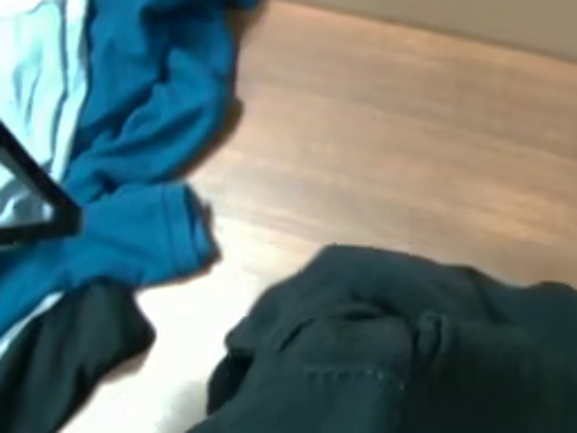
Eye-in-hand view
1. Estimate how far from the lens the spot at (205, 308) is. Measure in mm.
586 mm
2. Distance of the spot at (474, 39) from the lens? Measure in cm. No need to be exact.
65 cm
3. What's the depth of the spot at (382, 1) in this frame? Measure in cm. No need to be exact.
67 cm
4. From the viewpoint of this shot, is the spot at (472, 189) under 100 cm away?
yes
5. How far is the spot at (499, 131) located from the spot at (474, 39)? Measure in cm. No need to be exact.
10 cm
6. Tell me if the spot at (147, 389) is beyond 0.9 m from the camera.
no
